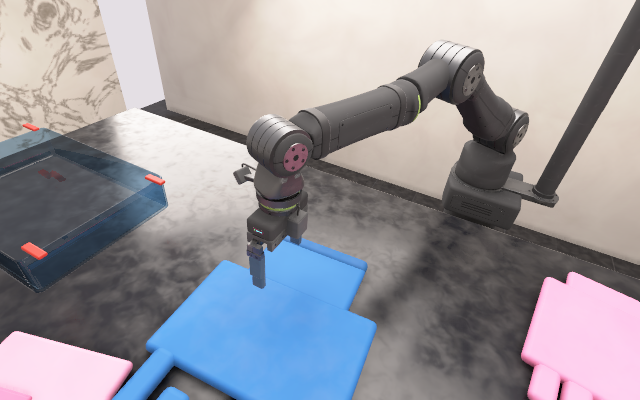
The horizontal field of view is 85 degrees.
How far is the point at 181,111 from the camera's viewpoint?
126.90 inches

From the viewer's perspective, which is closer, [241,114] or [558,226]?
[558,226]

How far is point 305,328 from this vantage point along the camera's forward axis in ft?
2.027

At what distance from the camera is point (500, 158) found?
3.288ft

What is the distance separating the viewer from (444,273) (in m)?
0.774

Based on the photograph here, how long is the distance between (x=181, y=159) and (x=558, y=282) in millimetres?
1020

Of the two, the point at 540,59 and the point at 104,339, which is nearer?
the point at 104,339

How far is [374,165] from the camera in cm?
257.1

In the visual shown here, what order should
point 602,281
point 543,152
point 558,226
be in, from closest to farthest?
point 602,281 → point 543,152 → point 558,226

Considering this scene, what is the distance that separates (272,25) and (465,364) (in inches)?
92.83

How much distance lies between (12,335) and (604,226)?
2.627 metres

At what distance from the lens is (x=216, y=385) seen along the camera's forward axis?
0.536 meters

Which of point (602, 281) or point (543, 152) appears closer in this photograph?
point (602, 281)

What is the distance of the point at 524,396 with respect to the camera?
22.58 inches

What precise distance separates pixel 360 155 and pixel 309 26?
3.032 feet

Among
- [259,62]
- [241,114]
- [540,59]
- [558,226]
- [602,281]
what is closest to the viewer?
[602,281]

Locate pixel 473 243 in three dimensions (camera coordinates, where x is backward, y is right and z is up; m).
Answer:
(-0.859, 0.374, -0.106)

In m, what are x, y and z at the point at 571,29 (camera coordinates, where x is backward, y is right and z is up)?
(-1.676, 1.196, 0.811)

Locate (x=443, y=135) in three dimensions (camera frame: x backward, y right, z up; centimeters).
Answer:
(-222.2, 77.9, 40.7)

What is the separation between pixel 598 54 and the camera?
66.05 inches

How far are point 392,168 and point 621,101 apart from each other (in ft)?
4.161

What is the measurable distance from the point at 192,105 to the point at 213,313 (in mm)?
2856

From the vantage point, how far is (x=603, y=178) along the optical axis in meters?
1.936
